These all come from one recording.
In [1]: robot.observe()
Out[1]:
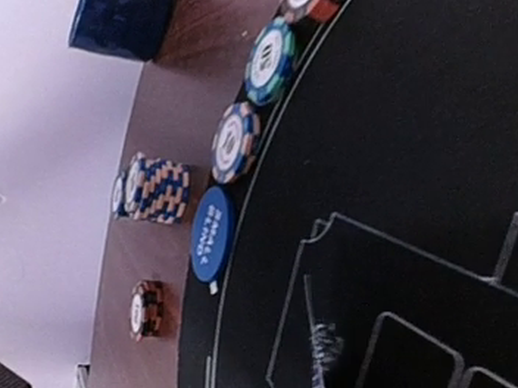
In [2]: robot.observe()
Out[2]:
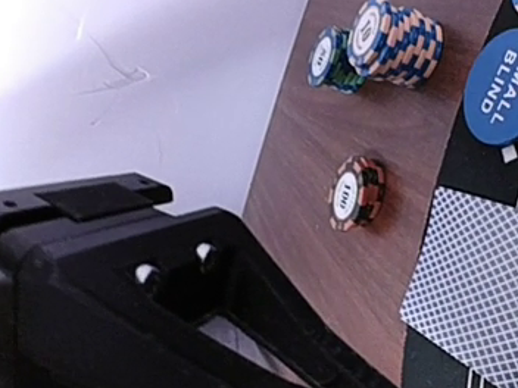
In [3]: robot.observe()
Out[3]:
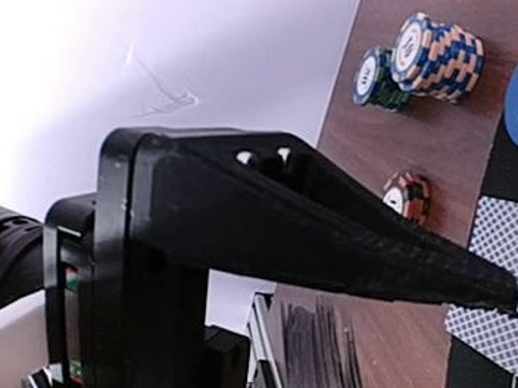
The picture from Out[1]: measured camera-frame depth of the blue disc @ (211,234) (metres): 0.250
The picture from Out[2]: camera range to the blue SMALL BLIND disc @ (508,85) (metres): 0.171
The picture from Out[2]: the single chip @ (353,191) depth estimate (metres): 0.264
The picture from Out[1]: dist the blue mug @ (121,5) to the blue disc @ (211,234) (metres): 0.280
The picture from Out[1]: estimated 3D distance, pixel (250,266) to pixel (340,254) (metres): 0.064
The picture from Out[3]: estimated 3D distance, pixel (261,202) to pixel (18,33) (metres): 0.511
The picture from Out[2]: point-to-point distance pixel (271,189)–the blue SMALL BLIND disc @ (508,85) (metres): 0.285
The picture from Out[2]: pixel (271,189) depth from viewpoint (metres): 0.440
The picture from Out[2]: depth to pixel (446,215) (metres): 0.199
